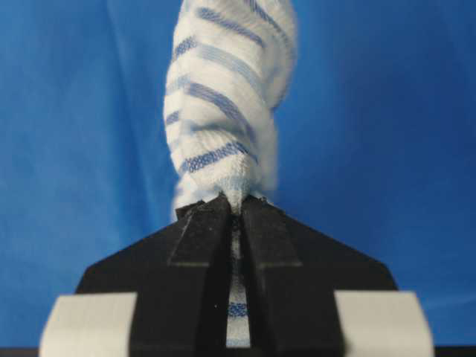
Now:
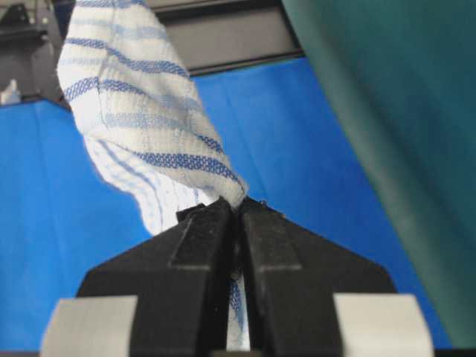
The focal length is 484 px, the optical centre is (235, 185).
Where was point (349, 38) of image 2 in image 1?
out of view
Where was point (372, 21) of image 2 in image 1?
out of view
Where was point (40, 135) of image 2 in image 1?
out of view
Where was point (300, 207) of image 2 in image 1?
out of view
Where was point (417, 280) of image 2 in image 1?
out of view
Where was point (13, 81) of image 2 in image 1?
out of view
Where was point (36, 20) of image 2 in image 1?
out of view
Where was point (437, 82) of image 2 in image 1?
out of view
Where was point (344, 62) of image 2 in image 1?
out of view
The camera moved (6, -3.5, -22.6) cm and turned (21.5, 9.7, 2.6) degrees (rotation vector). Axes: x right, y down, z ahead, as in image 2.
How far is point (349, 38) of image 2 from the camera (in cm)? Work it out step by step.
In image 1: out of view, so can't triangulate
Estimated depth ≈ 70.3 cm
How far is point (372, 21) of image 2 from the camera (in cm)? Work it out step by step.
In image 1: out of view, so can't triangulate
Estimated depth ≈ 64.4 cm
